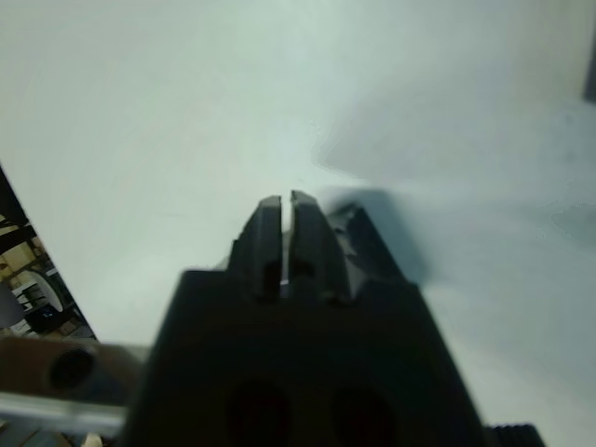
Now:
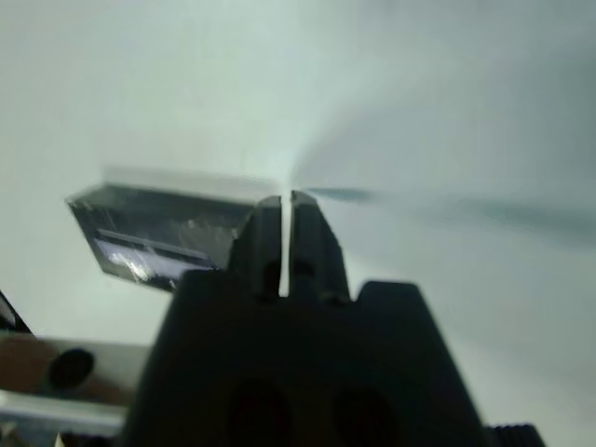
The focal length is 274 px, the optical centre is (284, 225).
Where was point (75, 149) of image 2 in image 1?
[208, 232]
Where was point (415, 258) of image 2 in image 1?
[530, 384]
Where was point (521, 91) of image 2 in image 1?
out of view
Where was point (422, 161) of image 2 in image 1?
[553, 311]
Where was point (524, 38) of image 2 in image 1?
out of view
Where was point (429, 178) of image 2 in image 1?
[558, 325]
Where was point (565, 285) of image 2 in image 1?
out of view
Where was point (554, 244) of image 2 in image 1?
out of view
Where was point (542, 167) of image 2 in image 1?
out of view
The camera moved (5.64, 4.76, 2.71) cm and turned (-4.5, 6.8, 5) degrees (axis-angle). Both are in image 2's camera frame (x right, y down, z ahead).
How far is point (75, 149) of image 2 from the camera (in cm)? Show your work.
Same point in image 1: (208, 232)
Lens distortion: small
With the camera's turn undone = (208, 232) rotated by (4.5, -6.8, -5) degrees = (172, 219)
Shift in x = 172 − 75 = 97 px
Pixels from centre = 172 − 284 = -112 px
Depth = (focal length × move right − pixels from centre × move ahead) / shift = (274 × 5.64 − (-112) × 2.71) / 97 = (1545.36 − (-303.52)) / 97 = 1848.88 / 97 = 19.1 cm
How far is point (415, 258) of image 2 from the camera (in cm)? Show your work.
Same point in image 1: (530, 384)
Lens distortion: too large to triangulate
Depth by eye ≈ 14.2 cm
